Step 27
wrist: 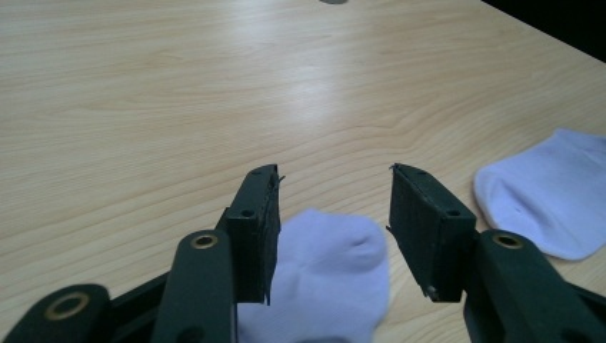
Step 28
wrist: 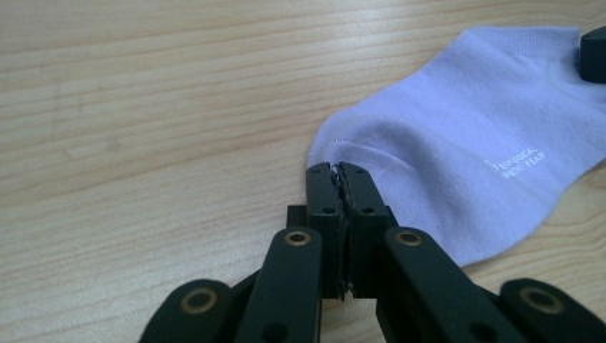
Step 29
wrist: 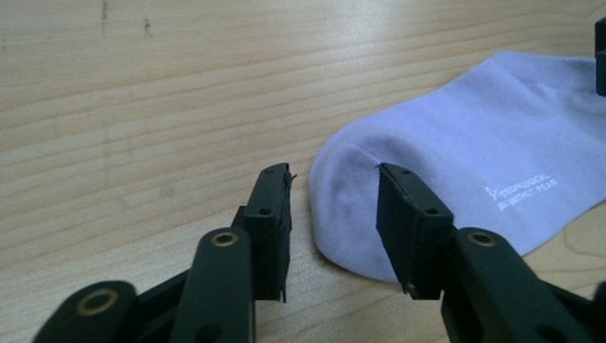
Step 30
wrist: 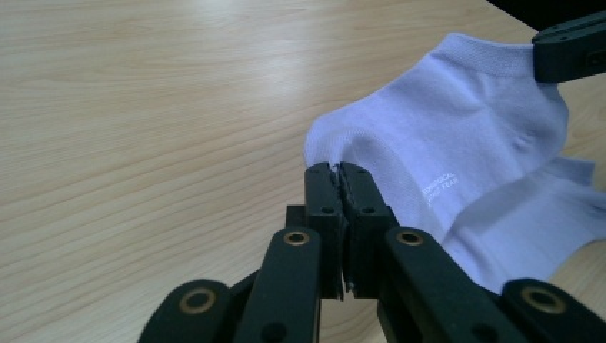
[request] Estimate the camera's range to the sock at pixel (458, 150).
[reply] 0.163 metres
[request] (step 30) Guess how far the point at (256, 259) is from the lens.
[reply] 0.173 metres
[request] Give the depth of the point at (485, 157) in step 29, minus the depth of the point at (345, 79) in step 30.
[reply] -0.147 metres
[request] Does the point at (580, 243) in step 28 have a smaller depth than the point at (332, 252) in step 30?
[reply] No
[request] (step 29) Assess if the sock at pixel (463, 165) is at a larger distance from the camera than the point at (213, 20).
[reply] No
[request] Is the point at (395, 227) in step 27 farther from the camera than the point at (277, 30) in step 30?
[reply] No
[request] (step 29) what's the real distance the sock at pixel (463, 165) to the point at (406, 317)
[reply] 0.066 metres
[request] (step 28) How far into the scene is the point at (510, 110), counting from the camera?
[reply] 0.142 metres
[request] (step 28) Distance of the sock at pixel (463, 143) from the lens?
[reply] 0.124 metres
